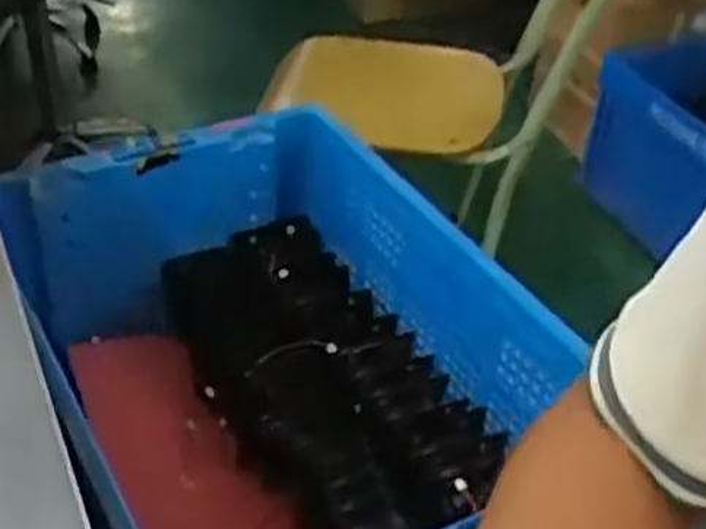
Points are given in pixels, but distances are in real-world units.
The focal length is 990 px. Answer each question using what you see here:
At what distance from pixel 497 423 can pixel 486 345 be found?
71mm

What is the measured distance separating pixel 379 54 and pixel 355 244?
23.84 inches

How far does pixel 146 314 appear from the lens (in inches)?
41.70

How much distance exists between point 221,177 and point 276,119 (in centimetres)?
8.4

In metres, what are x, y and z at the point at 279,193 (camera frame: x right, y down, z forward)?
(-0.079, -0.075, 1.063)

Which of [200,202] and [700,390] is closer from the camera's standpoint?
[700,390]

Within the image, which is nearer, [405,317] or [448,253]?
[448,253]

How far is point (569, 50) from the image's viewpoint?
127.2cm

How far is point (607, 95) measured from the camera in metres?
1.915

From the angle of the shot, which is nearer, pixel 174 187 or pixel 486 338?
pixel 486 338

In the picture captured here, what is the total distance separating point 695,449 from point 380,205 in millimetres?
639

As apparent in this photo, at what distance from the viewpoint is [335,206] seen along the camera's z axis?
3.459 ft

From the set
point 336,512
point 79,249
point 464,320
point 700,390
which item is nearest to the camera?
point 700,390

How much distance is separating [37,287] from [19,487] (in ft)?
1.912

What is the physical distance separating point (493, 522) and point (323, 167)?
69.2cm

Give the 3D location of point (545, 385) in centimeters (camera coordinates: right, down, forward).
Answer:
(15.8, 10.0, 82.6)

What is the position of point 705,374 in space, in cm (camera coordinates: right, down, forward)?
(12.7, 4.0, 36.8)

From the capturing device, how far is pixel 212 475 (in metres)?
0.909

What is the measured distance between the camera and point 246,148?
3.399ft

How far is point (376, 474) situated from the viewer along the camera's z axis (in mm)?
837

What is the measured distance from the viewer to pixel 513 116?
1506 millimetres

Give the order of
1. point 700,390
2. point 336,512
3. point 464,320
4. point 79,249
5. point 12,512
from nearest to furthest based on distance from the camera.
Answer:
point 700,390
point 12,512
point 336,512
point 464,320
point 79,249

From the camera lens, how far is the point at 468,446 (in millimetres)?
868
